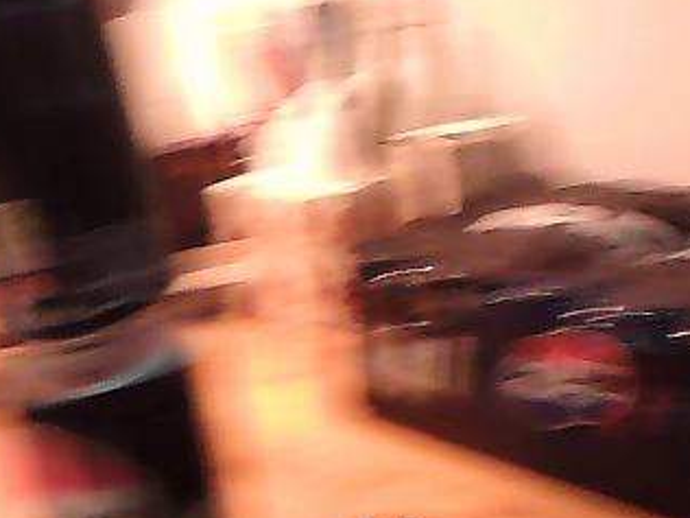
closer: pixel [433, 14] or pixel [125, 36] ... Pixel [125, 36]
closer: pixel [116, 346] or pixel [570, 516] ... Pixel [116, 346]
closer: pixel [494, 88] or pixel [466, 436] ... Pixel [466, 436]
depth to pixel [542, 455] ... 584mm
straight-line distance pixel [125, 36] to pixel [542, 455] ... 413mm
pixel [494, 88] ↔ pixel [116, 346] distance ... 647mm
